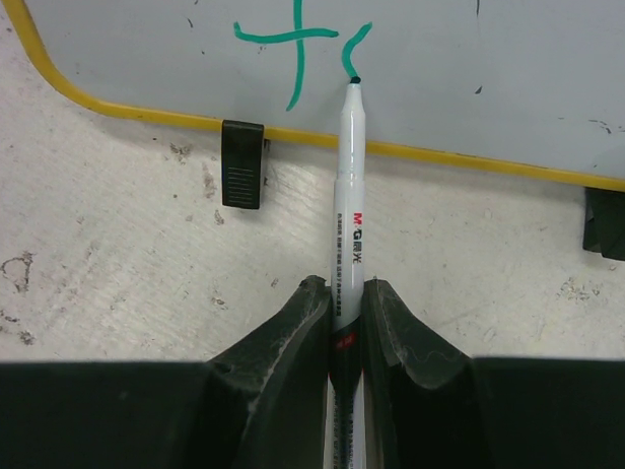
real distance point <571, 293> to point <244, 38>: 16.4 cm
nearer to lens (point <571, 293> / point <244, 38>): point <244, 38>
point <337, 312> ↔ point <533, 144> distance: 9.5 cm
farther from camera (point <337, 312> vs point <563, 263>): point <563, 263>
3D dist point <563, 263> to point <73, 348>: 20.0 cm
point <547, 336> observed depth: 17.9 cm
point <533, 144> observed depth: 15.2 cm
